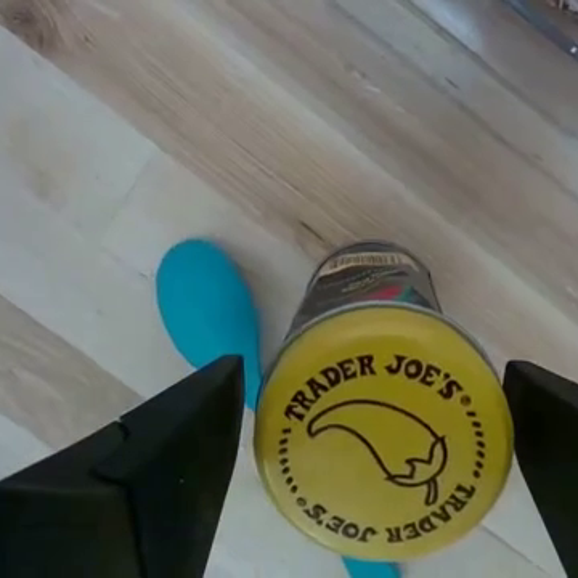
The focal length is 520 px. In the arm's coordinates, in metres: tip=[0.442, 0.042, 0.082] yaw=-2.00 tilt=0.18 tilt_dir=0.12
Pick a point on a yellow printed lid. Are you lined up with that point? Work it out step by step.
Yellow printed lid: pixel (386, 432)
Going straight down, the gripper lands at: (378, 380)
Offset right in the image ≈ 0.002 m
Offset up in the image ≈ 0.001 m
Image right, in the arm's axes = (cos(yaw), sin(yaw)) = (cos(-2.00), sin(-2.00)) = (-0.416, -0.909)
Image up, in the arm's axes = (-sin(yaw), cos(yaw)) = (0.909, -0.416)
Move = offset right · image right + offset up · image up = 0.002 · (-0.416, -0.909) + 0.001 · (0.909, -0.416) = (0.000, -0.002) m
Goal = tip + move = (0.442, 0.042) + (0.000, -0.002) = (0.442, 0.040) m
Length of the move = √(0.000² + (-0.002)²) = 0.002 m
Lined up (within 0.02 m)? 0.002 < 0.02, so yes
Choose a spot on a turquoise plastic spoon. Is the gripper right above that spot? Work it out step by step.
Turquoise plastic spoon: pixel (207, 313)
Going straight down, the gripper lands at: (378, 380)
Offset right in the image ≈ -0.062 m
Offset up in the image ≈ -0.008 m (measured in the arm's xy plane; from this camera angle, the point appears above the landing spot)
Image right, in the arm's axes = (cos(yaw), sin(yaw)) = (cos(-2.00), sin(-2.00)) = (-0.416, -0.909)
Image up, in the arm's axes = (-sin(yaw), cos(yaw)) = (0.909, -0.416)
Move = offset right · image right + offset up · image up = -0.062 · (-0.416, -0.909) + (-0.008) · (0.909, -0.416) = (0.019, 0.060) m
Goal = tip + move = (0.442, 0.042) + (0.019, 0.060) = (0.461, 0.102) m
Length of the move = √(0.019² + 0.060²) = 0.063 m
Lined up (within 0.02 m)? 0.063 ≥ 0.02, so no
